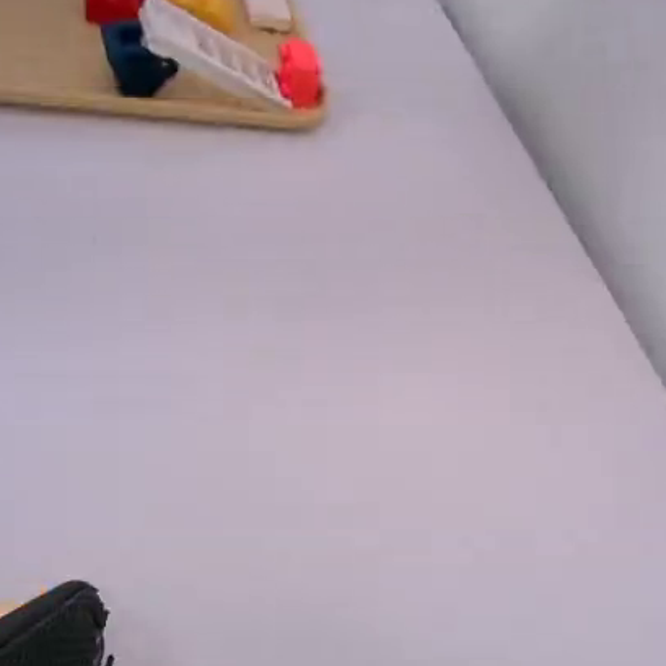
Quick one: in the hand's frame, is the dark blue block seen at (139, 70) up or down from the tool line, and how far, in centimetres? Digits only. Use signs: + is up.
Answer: 7.4
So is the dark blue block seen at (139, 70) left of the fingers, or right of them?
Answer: left
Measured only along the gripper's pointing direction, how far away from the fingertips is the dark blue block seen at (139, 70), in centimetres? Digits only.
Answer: 35.8
